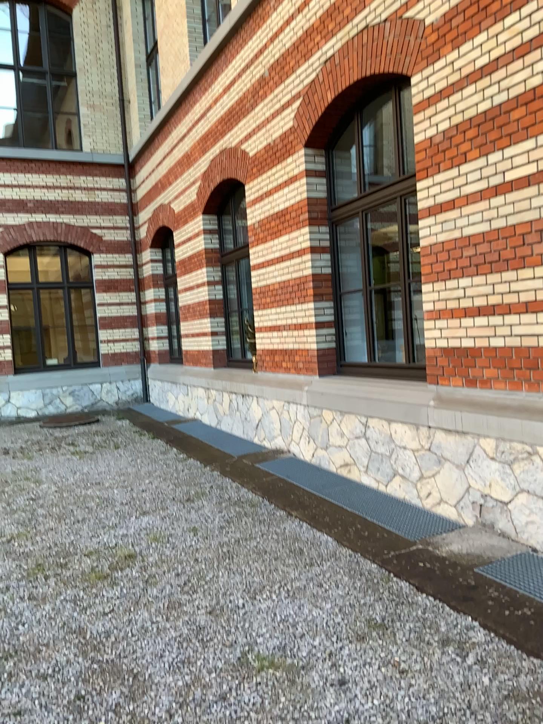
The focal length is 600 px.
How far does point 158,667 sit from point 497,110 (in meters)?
3.72

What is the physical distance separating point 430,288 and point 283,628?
106 inches

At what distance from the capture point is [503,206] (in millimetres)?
3828

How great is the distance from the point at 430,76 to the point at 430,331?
1.87m

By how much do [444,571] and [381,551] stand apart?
0.47m

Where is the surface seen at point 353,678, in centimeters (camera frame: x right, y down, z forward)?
(35, 138, 255)

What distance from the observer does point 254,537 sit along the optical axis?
14.1ft

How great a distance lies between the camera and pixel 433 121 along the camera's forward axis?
172 inches

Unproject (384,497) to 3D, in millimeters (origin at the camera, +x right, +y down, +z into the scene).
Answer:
(931, 1170, 4875)

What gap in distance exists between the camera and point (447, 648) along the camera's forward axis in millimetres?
2725

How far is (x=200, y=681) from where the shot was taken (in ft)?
8.54

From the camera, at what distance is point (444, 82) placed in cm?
423

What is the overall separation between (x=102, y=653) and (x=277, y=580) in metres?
1.09

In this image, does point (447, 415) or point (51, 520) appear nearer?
point (447, 415)

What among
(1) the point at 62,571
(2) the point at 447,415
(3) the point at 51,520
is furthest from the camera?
(3) the point at 51,520

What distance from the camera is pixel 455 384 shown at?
443cm

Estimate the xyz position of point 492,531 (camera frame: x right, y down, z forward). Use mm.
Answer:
(1475, 1181, 3979)

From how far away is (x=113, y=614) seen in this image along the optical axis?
3271mm

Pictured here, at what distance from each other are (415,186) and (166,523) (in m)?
3.22

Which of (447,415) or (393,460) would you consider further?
(393,460)

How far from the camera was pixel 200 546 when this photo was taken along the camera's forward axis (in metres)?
4.18

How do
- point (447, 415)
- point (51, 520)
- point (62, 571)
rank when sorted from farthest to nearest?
point (51, 520)
point (447, 415)
point (62, 571)
